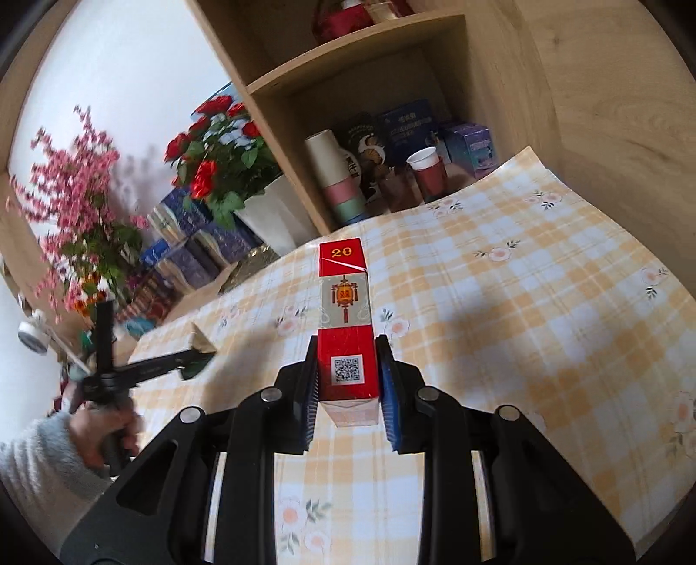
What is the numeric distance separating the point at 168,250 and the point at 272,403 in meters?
0.999

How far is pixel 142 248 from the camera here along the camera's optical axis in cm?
100.2

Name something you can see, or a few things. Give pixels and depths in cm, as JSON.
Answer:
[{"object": "red cup", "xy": [429, 173], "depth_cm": 48.7}, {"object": "red cigarette box", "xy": [343, 296], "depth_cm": 12.4}]

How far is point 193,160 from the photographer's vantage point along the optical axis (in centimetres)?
42.5

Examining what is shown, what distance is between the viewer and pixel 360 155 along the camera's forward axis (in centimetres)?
62.1

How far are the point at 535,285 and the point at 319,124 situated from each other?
2.306 ft

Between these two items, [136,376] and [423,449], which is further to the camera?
[136,376]

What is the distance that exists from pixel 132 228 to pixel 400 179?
1.120 metres

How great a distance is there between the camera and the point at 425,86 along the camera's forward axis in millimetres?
600

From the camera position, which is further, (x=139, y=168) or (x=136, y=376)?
(x=139, y=168)

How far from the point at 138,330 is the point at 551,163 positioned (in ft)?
4.371

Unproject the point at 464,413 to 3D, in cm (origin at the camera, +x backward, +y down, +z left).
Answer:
(-6.5, 3.9, -3.3)

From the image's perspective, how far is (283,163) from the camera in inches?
17.43

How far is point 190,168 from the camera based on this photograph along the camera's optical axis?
1.391 feet

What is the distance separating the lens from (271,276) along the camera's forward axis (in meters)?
0.549

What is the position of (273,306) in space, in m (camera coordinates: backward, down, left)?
(-0.457, 0.049, 0.131)

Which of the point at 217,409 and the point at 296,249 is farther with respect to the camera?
the point at 296,249

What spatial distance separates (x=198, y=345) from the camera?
31.6 cm
